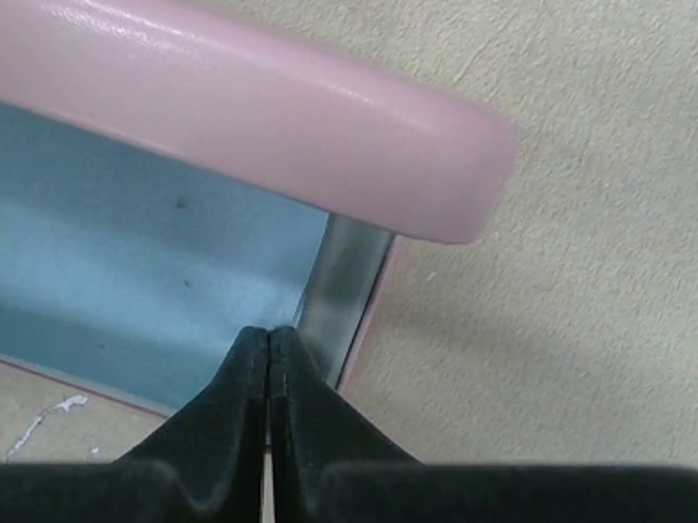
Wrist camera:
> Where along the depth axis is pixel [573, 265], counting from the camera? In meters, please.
I'd say 0.16 meters.
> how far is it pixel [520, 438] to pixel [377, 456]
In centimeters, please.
About 9 centimeters apart.
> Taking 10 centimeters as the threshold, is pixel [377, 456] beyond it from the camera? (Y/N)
N
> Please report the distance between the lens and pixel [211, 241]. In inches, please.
Its depth is about 6 inches.
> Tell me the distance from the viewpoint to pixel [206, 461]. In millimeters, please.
Maybe 78 millimeters.
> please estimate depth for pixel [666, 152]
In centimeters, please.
It's about 15 centimeters away.
